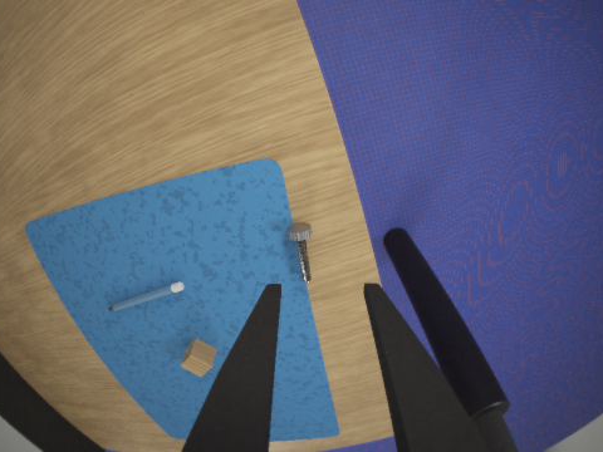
The distance of the spot at pixel 583,146 from the bolt near 299,235 is about 128.0 cm.
The spot at pixel 549,195 is at a depth of 89.7 cm.
The camera sees the pencil near 147,296 at a depth of 26.9 cm.
Measured point to point, the pencil near 147,296 and the block near 199,357 are 8.1 cm apart.
The spot at pixel 388,431 appears at a camera distance of 40.7 cm.
Comparing the block near 199,357 with the bolt near 299,235, the nearer to the camera is the bolt.
Relative to the camera, the spot at pixel 583,146 is deeper than the spot at pixel 277,86 by 60.6 cm.
